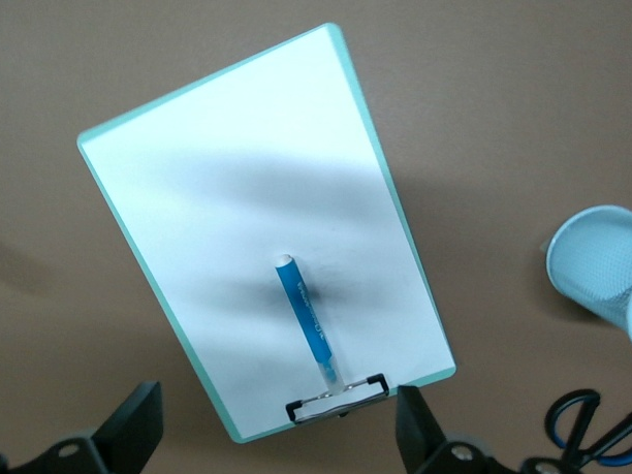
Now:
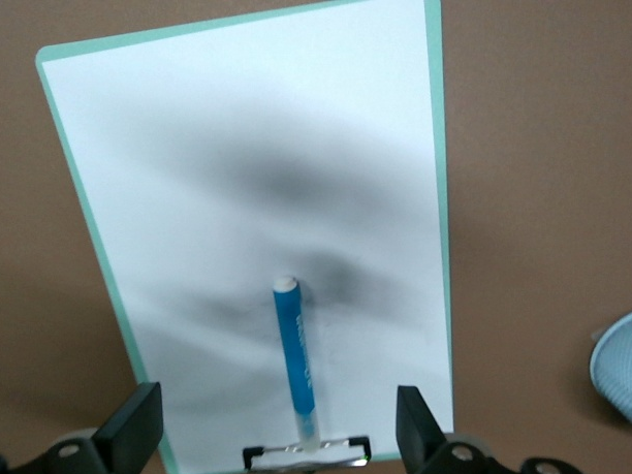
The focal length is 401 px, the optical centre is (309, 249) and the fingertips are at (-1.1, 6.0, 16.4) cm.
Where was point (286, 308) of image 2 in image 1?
[288, 278]
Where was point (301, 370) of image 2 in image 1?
[312, 326]
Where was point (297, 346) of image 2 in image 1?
[304, 307]
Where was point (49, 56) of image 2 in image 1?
[85, 138]
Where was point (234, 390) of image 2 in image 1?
[268, 357]
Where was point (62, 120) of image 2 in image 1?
[102, 181]
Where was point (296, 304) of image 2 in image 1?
[295, 274]
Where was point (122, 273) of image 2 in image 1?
[164, 282]
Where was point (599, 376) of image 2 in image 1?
[558, 280]
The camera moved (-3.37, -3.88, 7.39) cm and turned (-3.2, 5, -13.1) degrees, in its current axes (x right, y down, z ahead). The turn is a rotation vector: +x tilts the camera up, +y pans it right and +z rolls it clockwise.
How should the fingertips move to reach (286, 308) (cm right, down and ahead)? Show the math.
Same point in image 1: (288, 278)
Lens distortion: small
With the camera's turn undone = (288, 278) rotated by (3.2, -5, 13.1) degrees = (250, 246)
Disparity in y = 246 − 308 = -62 px
Pixels from centre = 246 − 249 = -3 px
Depth = (focal length × move down − pixels from centre × move ahead) ÷ disparity = (401 × (-3.88) − (-3) × 7.39) ÷ (-62) = (-1555.88 − (-22.17)) ÷ (-62) = -1533.71 ÷ (-62) = 24.7 cm
Right of the camera = (x − centre x) × depth ÷ focal length = (286 − 309) × 24.7 ÷ 401 = -1.4 cm
Down from the camera = (y − centre y) × depth ÷ focal length = (308 − 249) × 24.7 ÷ 401 = 3.6 cm
Offset = (right, down, depth) − fingertips = (-1.4, 3.6, 24.7) − (-1.1, 6.0, 16.4) = (-0.3, -2.4, 8.3) cm
Between the fingers? no
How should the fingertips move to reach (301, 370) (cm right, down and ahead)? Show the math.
Same point in image 1: (312, 326)
Lens distortion: small
With the camera's turn undone = (312, 326) rotated by (3.2, -5, 13.1) degrees = (262, 298)
Disparity in y = 298 − 370 = -72 px
Pixels from centre = 298 − 249 = 49 px
Depth = (focal length × move down − pixels from centre × move ahead) ÷ disparity = (401 × (-3.88) − 49 × 7.39) ÷ (-72) = (-1555.88 − 362.11) ÷ (-72) = -1917.99 ÷ (-72) = 26.6 cm
Right of the camera = (x − centre x) × depth ÷ focal length = (301 − 309) × 26.6 ÷ 401 = -0.5 cm
Down from the camera = (y − centre y) × depth ÷ focal length = (370 − 249) × 26.6 ÷ 401 = 8.0 cm
Offset = (right, down, depth) − fingertips = (-0.5, 8.0, 26.6) − (-1.1, 6.0, 16.4) = (0.6, 2.0, 10.2) cm
Between the fingers? no
